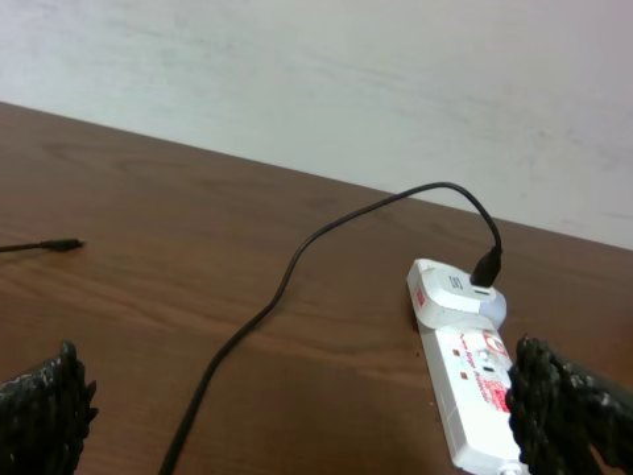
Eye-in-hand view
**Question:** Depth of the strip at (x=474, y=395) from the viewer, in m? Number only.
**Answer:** 0.297

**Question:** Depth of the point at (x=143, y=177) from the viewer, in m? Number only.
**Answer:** 0.509

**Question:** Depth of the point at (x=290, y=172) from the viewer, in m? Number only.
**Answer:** 0.608

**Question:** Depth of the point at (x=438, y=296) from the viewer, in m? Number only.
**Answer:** 0.346

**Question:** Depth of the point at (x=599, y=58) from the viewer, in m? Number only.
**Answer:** 0.539

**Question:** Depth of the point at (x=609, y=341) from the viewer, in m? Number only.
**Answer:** 0.425

